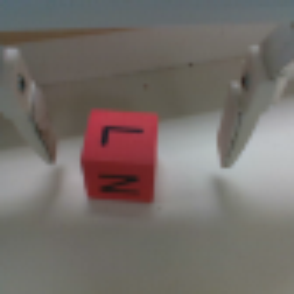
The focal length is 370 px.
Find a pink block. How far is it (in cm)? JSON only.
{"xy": [120, 155], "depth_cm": 16.9}
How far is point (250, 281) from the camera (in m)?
0.167
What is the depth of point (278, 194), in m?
0.198
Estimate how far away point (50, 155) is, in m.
0.207
